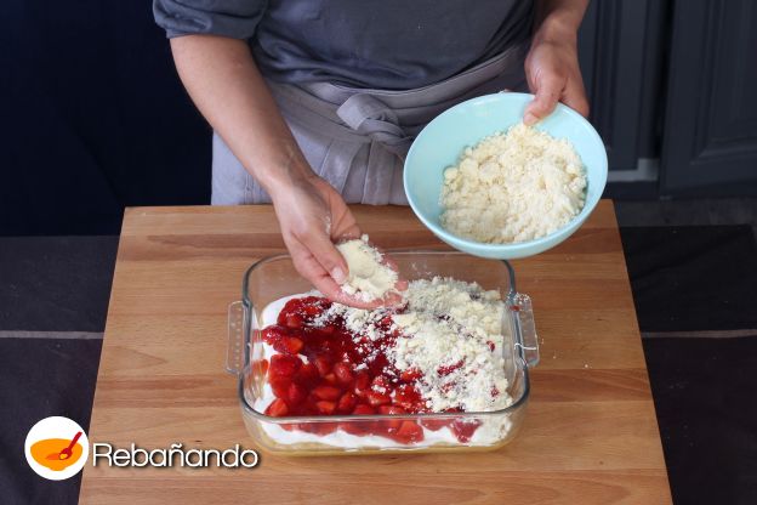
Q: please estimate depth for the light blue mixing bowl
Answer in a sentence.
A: Relative to the camera, the light blue mixing bowl sits at a depth of 1.3 m.
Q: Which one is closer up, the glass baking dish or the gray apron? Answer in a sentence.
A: Of the glass baking dish and the gray apron, the lower depth value goes to the glass baking dish.
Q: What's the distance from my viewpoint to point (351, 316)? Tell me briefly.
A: The photo places point (351, 316) at a depth of 1.3 m.
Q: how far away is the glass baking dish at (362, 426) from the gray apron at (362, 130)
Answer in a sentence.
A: A straight line from the gray apron at (362, 130) to the glass baking dish at (362, 426) would be 0.3 m long.
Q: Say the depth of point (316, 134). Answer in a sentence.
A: The distance between the camera and point (316, 134) comes out to 1.4 m.
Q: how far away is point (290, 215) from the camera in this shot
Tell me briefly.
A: The scene depth at point (290, 215) is 1.3 m.
